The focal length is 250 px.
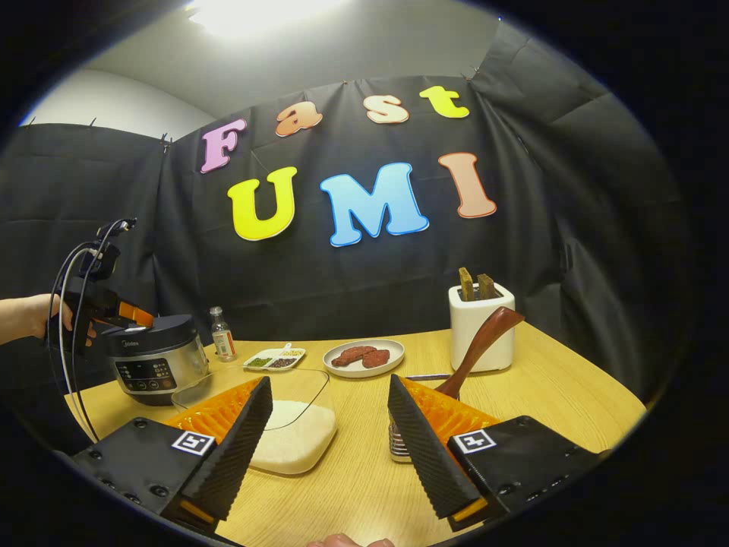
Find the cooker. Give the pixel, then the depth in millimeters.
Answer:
(156, 362), 311 millimeters

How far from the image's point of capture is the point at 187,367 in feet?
1.184

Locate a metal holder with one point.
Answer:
(400,447)

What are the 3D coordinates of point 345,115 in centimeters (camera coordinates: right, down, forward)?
(-4.8, -75.9, 81.8)

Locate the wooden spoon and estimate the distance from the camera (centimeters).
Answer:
(481,349), 20.4 centimeters

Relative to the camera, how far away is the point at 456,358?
0.400m

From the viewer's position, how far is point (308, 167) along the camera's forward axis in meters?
0.807

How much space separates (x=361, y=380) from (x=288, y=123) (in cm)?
108.5

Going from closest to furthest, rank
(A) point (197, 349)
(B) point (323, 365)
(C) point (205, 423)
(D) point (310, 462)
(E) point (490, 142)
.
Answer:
1. (C) point (205, 423)
2. (D) point (310, 462)
3. (A) point (197, 349)
4. (B) point (323, 365)
5. (E) point (490, 142)

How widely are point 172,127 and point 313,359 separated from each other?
6.671ft

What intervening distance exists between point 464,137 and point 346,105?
520 mm

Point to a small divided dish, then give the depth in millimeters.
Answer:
(276, 362), 561 millimeters

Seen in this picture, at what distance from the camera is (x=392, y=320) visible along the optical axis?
0.788 meters

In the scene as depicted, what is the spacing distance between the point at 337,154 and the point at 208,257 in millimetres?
682

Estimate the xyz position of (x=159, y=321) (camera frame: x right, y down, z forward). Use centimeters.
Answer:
(-46.7, 12.6, 39.9)

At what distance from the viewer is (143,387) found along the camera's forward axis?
0.284 meters

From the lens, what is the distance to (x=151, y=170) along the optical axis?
0.791 meters

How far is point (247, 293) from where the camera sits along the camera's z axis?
822mm

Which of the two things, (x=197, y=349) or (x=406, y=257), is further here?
(x=406, y=257)

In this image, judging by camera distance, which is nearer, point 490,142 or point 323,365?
point 323,365

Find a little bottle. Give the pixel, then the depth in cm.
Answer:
(219,334), 58.9 cm

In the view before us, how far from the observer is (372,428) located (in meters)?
0.277
